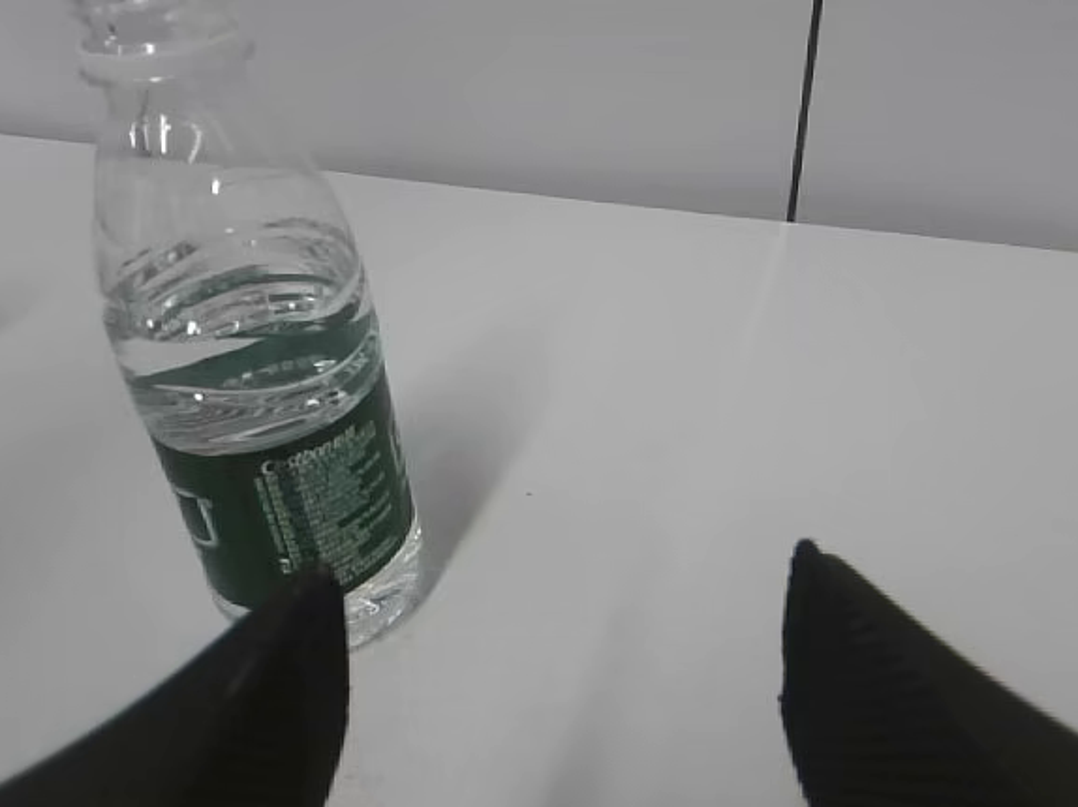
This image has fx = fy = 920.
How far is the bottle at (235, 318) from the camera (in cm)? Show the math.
Real span: about 5.7 cm
Edge pixels: (112, 349), (369, 285)
Apparent span = sqrt((369 - 112)^2 + (349 - 285)^2) = 265 px
Depth = focal length * real span / apparent span = 920 * 5.7 / 265 = 19.8 cm
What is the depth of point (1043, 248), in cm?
46.3
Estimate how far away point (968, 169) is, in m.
0.451
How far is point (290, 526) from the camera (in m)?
0.220
